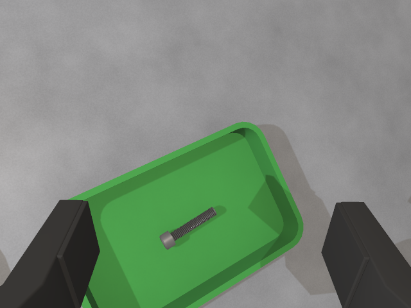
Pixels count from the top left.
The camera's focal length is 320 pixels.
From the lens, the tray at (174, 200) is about 0.20 m away.
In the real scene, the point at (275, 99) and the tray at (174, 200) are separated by 0.10 m, point to point.
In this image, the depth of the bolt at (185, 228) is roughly 0.19 m.
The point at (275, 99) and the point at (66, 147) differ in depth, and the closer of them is the point at (66, 147).
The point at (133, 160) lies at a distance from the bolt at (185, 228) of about 0.05 m.
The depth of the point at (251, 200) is 0.21 m.
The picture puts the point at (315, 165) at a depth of 0.23 m.
